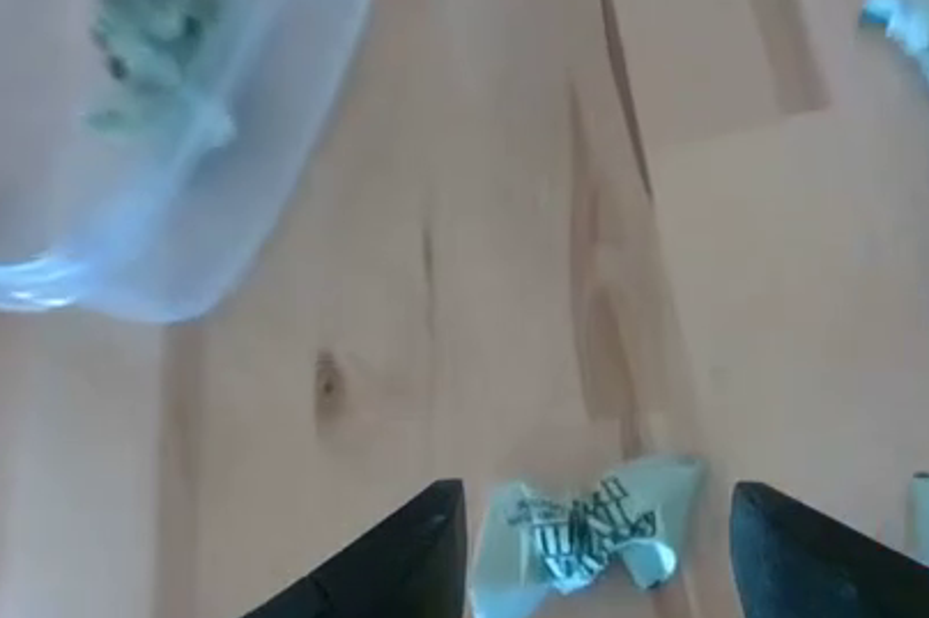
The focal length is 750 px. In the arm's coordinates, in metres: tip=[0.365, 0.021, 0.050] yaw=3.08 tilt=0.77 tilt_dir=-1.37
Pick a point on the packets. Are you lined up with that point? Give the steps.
Packets: pixel (573, 545)
Going straight down, the gripper lands at: (634, 553)
Error right in the picture ≈ -0.011 m
Error up in the picture ≈ 0.001 m
Picture right, in the arm's axes = (cos(yaw), sin(yaw)) = (cos(3.08), sin(3.08)) = (-0.998, 0.062)
Picture up, in the arm's axes = (-sin(yaw), cos(yaw)) = (-0.062, -0.998)
Move = error right × picture right + error up × picture up = -0.011 × (-0.998, 0.062) + 0.001 × (-0.062, -0.998) = (0.011, -0.002) m
New position = tip + move = (0.365, 0.021) + (0.011, -0.002) = (0.376, 0.019) m
Distance to move = √(0.011² + (-0.002)²) = 0.011 m
Lined up (within 0.02 m)? 0.011 < 0.02, so yes
